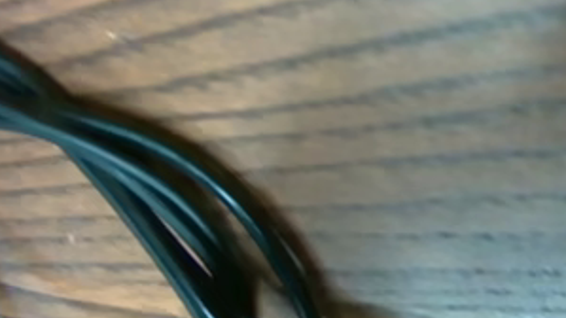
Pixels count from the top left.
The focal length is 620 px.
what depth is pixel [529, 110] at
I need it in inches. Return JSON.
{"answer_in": 4.2}
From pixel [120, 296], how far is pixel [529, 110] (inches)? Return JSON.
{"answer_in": 4.7}
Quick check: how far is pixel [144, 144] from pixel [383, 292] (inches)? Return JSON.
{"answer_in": 2.5}
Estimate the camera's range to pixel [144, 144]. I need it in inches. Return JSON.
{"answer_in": 5.7}
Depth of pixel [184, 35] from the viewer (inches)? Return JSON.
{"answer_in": 5.3}
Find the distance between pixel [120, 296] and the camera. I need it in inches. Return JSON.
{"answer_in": 6.8}
